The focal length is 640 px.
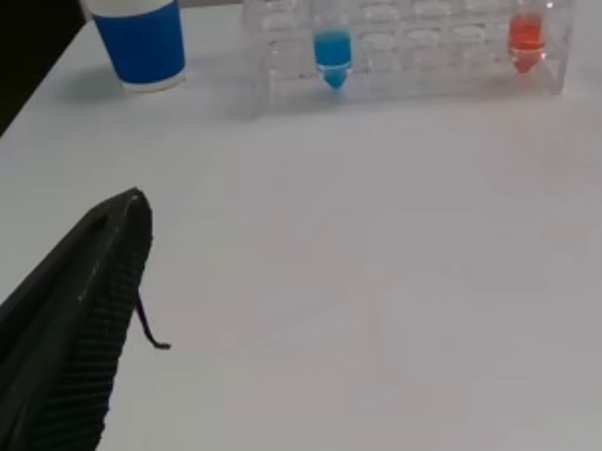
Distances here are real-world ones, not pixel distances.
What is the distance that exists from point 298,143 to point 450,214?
0.132 meters

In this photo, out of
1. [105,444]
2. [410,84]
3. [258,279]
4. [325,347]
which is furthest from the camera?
[410,84]

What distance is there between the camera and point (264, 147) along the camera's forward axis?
45.8cm

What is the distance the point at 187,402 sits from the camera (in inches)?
11.66

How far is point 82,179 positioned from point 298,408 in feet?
0.823

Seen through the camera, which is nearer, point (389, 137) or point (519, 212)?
point (519, 212)

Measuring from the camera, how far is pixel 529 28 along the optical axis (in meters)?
0.458

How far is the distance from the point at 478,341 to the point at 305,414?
0.090 metres

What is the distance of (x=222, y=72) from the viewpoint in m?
0.561

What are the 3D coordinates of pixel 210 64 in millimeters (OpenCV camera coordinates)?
(-79, -143, 574)

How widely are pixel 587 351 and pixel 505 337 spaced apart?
37 millimetres

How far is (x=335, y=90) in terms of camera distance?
494 mm

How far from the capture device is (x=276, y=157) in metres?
0.447

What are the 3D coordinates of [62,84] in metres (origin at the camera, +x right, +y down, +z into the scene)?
(-0.208, -0.124, 0.575)

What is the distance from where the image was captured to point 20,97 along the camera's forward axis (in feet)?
7.674

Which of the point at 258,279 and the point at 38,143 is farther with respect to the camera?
the point at 38,143

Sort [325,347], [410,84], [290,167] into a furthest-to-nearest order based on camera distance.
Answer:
[410,84]
[290,167]
[325,347]

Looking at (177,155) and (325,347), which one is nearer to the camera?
(325,347)

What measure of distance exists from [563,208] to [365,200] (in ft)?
0.389

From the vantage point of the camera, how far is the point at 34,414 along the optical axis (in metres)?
0.073

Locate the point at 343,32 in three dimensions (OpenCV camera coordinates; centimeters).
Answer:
(3.1, -13.8, 46.0)

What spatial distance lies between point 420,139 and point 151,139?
0.199 m

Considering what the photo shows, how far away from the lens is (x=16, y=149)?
49.3cm
